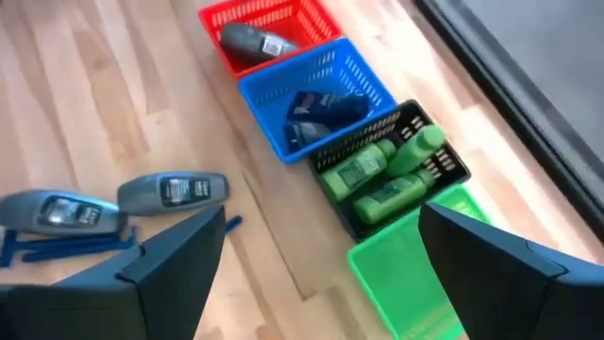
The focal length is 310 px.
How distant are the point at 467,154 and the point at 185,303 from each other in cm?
42.2

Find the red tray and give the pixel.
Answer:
(282, 14)

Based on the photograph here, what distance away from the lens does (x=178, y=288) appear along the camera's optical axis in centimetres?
7.4

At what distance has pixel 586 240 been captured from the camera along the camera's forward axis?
0.381m

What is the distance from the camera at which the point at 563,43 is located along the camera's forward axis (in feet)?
1.547

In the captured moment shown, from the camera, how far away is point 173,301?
0.071 meters

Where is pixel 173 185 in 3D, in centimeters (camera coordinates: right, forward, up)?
(-13.6, 32.6, -1.6)

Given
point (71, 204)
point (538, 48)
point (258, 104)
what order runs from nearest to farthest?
point (71, 204) → point (258, 104) → point (538, 48)

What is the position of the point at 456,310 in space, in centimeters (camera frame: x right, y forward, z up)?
(4.5, 8.9, -4.1)

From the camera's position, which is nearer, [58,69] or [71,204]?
[71,204]

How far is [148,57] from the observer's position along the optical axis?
0.424 meters

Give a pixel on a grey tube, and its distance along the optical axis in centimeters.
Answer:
(251, 40), 39.1 centimeters

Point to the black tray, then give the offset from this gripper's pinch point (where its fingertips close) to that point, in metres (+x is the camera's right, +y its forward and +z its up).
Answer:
(439, 165), offset (0.155, 0.259, 0.024)

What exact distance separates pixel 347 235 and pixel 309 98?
0.175 meters

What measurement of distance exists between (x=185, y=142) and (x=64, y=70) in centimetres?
19.8

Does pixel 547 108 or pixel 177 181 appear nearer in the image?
pixel 177 181

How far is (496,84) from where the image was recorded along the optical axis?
43.8 centimetres

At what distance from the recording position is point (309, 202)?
37.0cm

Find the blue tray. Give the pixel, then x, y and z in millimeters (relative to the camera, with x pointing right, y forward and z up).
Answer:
(363, 76), at (78, 384, 116)

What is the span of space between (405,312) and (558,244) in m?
0.218

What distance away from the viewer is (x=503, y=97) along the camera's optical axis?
430mm
